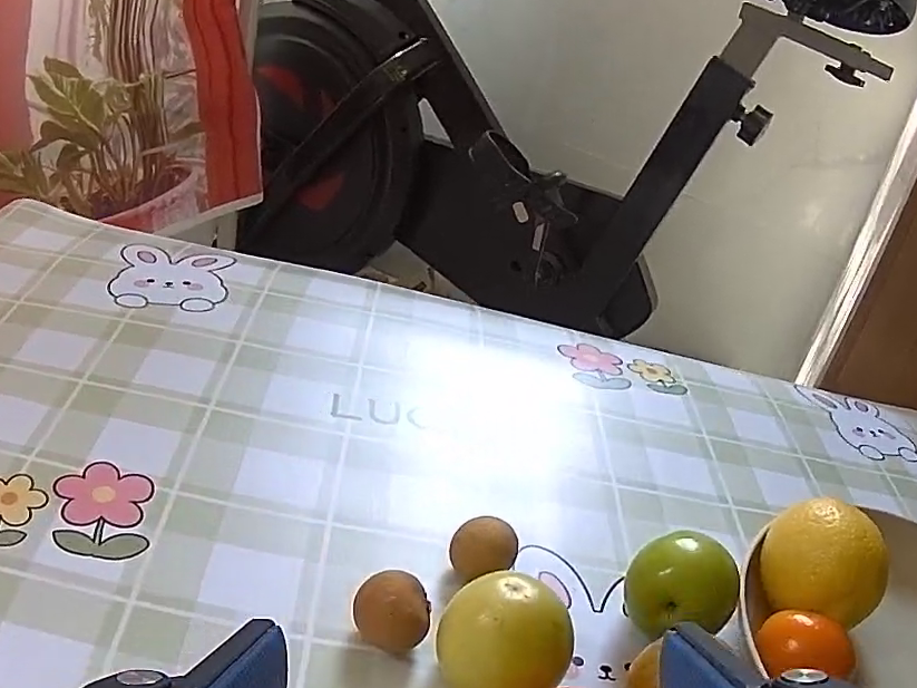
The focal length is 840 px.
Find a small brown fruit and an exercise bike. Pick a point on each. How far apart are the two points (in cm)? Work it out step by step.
Small brown fruit: pixel (389, 610), depth: about 27.1 cm
Exercise bike: pixel (352, 61), depth: about 109.8 cm
Offset across the image: about 61.2 cm
Depth offset = 109.8 - 27.1 = 82.7 cm
Straight-line distance = sqrt(offset across the image^2 + depth offset^2) = sqrt(61.2^2 + 82.7^2) = 102.9 cm
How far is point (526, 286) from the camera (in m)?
1.179
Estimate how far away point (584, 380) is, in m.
0.468
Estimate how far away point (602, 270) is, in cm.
110.4
